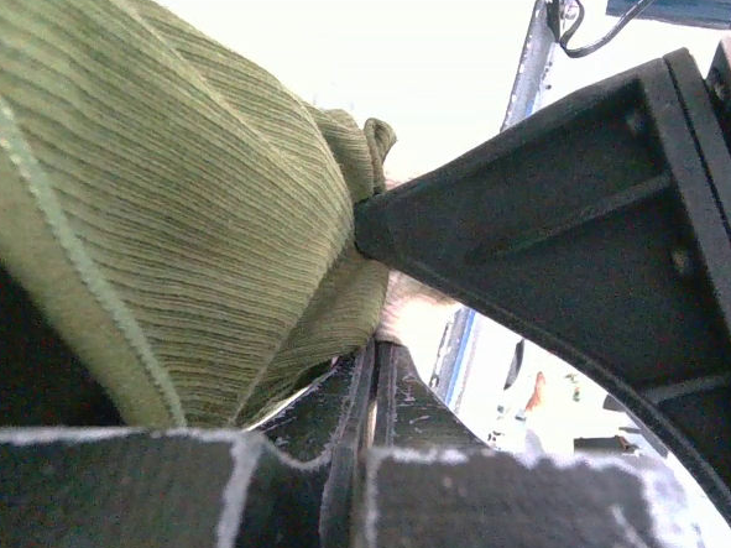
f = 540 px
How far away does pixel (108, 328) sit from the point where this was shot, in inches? 2.7 inches
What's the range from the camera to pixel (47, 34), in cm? 5.9 centimeters
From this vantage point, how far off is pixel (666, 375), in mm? 101 millimeters
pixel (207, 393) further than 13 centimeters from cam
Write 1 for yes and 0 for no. 0
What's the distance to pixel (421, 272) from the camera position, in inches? 5.1 inches
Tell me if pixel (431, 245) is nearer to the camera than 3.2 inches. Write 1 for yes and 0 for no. 0
